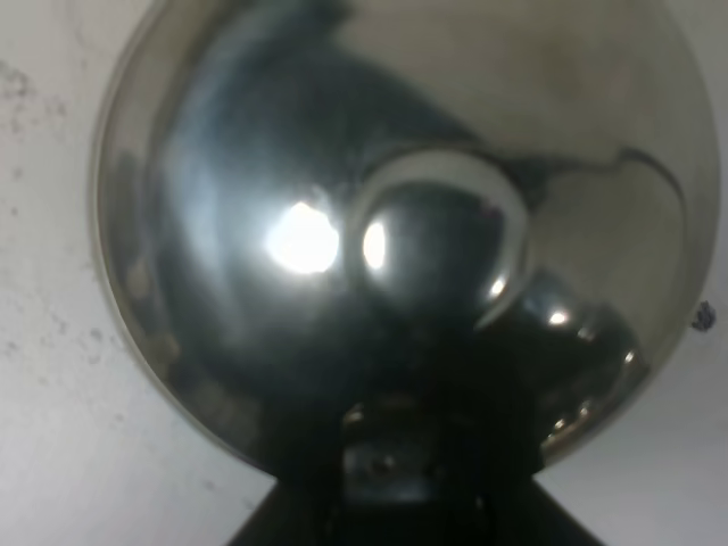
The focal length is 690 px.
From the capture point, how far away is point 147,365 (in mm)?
170

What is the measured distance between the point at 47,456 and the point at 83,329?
0.109ft

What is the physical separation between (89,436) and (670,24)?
0.177 m

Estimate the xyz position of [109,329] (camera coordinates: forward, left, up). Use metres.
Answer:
(0.171, 0.063, -0.013)

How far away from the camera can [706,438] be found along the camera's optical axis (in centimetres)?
18.5

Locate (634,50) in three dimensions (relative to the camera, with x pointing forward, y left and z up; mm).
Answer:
(172, -66, 55)

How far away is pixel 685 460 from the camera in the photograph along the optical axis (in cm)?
18.5

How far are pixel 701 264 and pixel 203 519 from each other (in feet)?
0.467

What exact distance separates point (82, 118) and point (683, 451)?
0.570 feet

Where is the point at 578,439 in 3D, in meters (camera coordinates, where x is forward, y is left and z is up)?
(0.177, -0.054, -0.042)

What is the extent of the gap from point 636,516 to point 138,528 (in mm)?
129

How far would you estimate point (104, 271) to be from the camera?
0.169 meters

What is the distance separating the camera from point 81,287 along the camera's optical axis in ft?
0.556

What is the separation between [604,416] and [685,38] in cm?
9.8

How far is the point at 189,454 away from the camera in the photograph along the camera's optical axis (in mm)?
175

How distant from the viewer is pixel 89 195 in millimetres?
168

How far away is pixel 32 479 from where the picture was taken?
17.3 cm

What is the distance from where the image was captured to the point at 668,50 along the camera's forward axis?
0.175 metres
